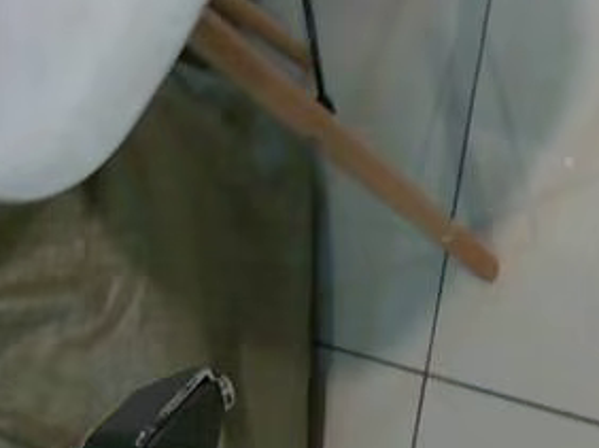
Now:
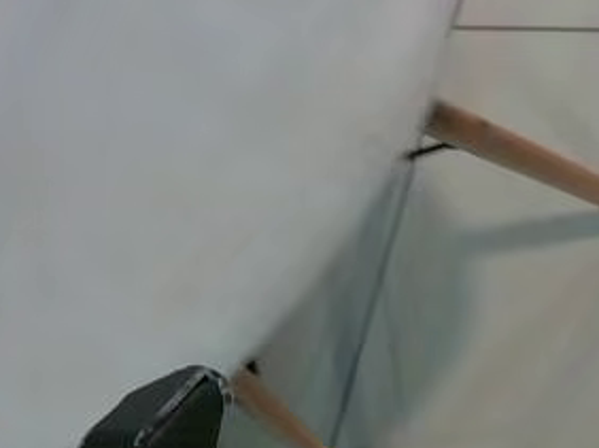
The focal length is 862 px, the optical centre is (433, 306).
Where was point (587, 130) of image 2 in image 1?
out of view
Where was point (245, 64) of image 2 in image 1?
out of view
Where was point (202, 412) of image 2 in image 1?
on the gripper
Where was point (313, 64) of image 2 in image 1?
out of view
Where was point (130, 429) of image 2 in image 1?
on the gripper
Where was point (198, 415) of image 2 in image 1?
on the gripper
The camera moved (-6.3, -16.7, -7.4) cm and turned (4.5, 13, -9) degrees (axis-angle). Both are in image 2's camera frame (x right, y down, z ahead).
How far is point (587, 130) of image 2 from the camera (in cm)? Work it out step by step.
Same point in image 1: out of view, so can't triangulate
Estimated depth ≈ 80.2 cm
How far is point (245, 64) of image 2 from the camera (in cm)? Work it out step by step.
Same point in image 1: out of view, so can't triangulate
Estimated depth ≈ 45.6 cm
